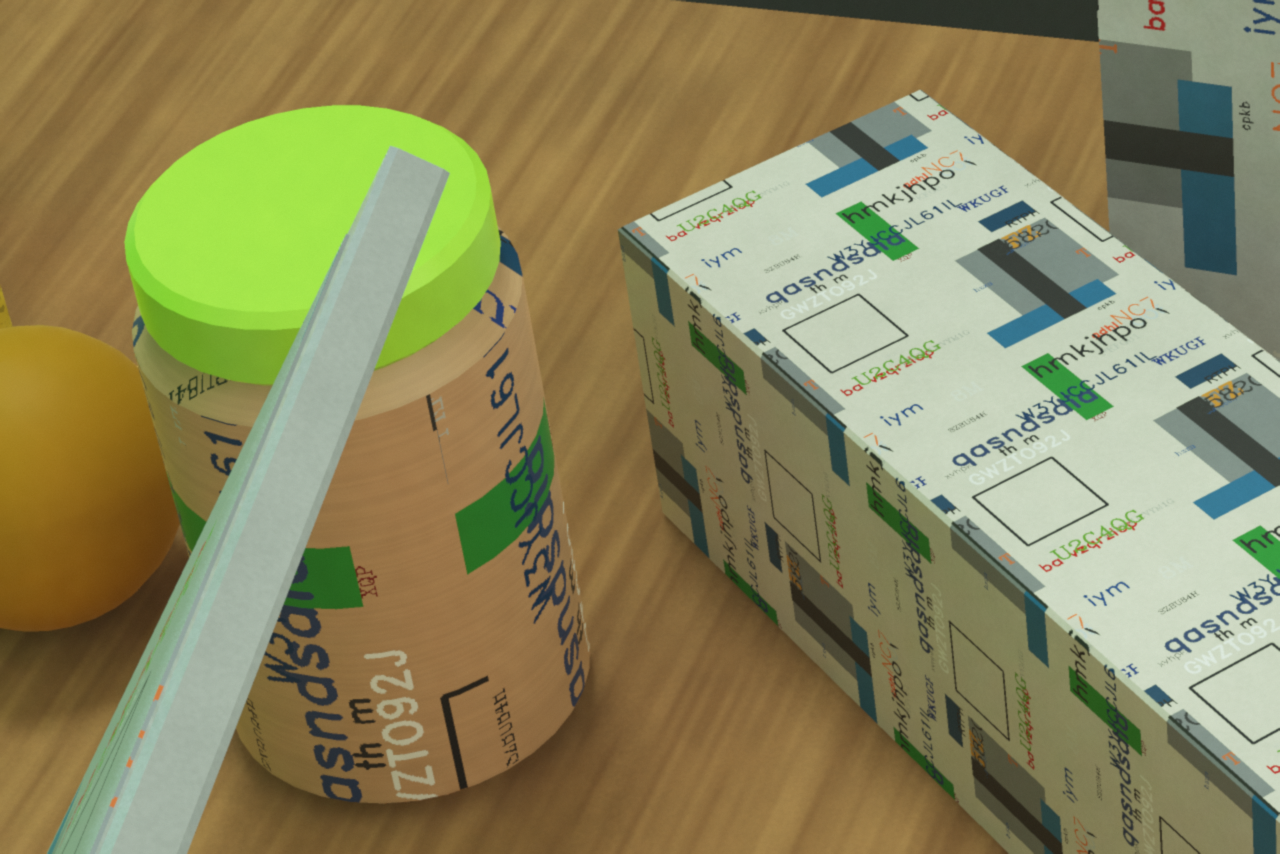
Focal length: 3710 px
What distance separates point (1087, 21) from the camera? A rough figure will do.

Roughly 1.23 m

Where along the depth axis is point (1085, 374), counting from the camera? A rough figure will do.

Roughly 0.61 m

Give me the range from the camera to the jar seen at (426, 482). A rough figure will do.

Roughly 0.60 m

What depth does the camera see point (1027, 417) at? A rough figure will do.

Roughly 0.60 m

